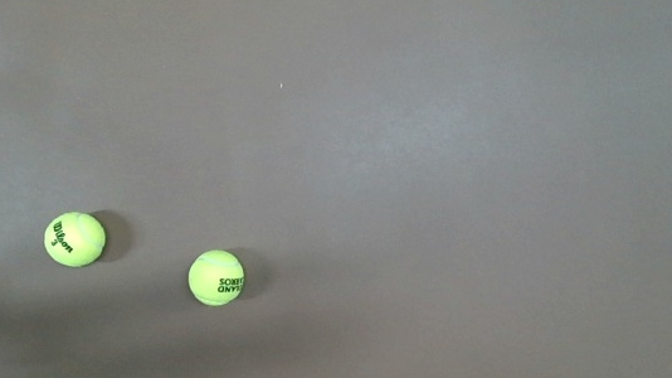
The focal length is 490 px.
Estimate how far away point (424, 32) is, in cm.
61.7
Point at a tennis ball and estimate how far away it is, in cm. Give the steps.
Position in the image: (218, 272)
Endpoints: (216, 250), (216, 305)
Span in the image = 305 - 250 = 55 px
Physical span ≈ 6.8 cm
Distance = focal length · physical span / span in the image = 490 · 6.8 / 55 = 60.6 cm
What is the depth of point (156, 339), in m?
0.65
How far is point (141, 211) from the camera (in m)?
0.64
